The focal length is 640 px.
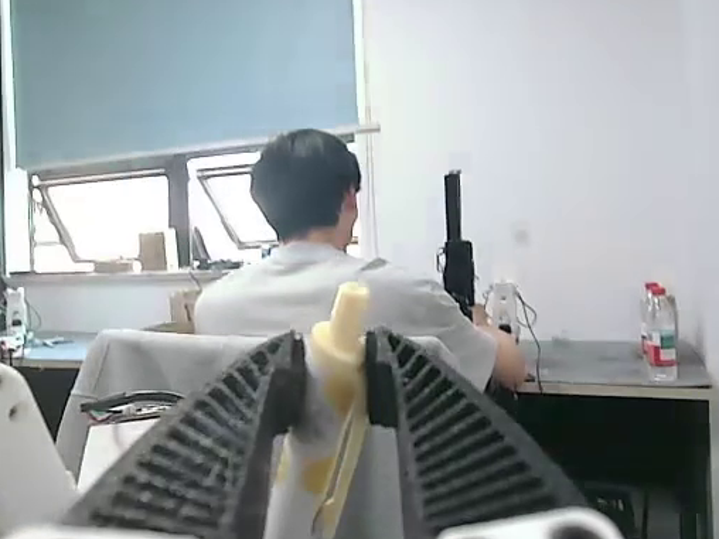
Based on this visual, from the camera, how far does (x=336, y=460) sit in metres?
0.137

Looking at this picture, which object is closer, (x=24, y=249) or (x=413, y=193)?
(x=413, y=193)

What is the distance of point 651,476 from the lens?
1463 mm

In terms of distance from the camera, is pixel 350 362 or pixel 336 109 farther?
pixel 336 109

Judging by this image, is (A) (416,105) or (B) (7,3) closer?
(A) (416,105)

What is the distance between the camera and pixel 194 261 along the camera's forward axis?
2.439 m

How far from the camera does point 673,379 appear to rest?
4.525ft

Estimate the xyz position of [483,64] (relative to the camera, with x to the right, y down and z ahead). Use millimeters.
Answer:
(360, -596, 1829)

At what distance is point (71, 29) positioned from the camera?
8.785 feet

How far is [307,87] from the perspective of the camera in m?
2.143

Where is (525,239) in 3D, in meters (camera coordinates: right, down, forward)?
(0.470, -0.084, 1.797)

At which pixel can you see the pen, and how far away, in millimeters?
[340, 377], 129 millimeters

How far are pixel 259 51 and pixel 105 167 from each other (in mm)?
857

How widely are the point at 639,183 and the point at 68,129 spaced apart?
224.7 cm

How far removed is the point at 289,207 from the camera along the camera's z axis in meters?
0.936

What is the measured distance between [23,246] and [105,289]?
1.825 feet

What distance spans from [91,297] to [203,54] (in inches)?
42.16

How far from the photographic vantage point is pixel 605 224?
169.8 cm
